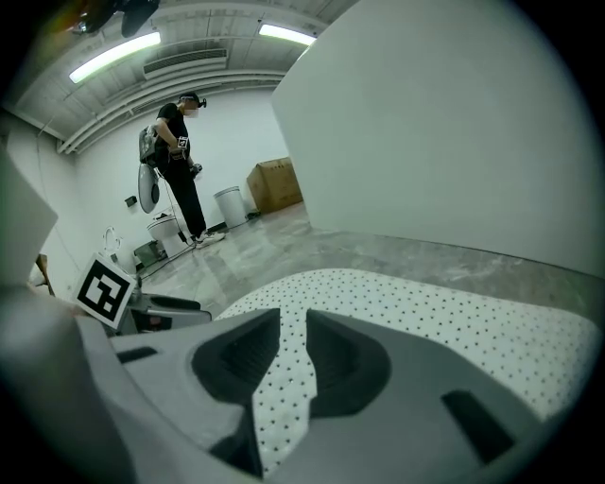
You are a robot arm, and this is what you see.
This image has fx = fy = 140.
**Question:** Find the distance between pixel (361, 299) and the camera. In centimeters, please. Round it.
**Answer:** 19 centimeters

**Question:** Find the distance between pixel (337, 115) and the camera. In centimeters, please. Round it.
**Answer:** 27 centimeters

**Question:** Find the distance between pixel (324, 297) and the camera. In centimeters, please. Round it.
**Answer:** 22 centimeters

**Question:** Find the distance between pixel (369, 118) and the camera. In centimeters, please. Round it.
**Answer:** 23 centimeters

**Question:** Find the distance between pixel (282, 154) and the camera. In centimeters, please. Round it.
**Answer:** 251 centimeters

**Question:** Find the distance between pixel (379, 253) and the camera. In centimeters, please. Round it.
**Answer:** 28 centimeters

